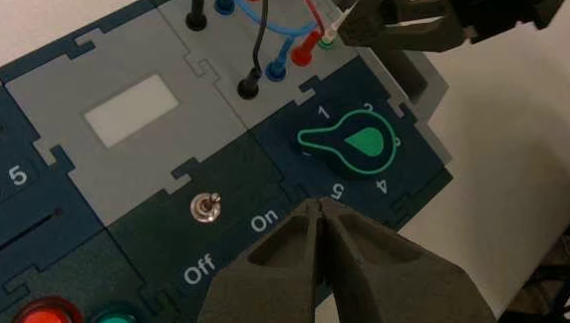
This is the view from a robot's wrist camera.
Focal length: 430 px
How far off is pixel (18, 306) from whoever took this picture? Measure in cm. 21.8 cm.
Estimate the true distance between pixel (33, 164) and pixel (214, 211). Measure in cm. 10.0 cm.
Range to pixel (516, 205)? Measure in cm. 40.9 cm.
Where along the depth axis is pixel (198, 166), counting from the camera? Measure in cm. 25.6 cm.
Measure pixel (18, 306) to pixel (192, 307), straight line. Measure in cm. 8.5 cm.
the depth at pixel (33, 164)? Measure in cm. 23.3 cm.
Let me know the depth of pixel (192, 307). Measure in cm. 23.9 cm.
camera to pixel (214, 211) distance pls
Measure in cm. 25.2 cm.
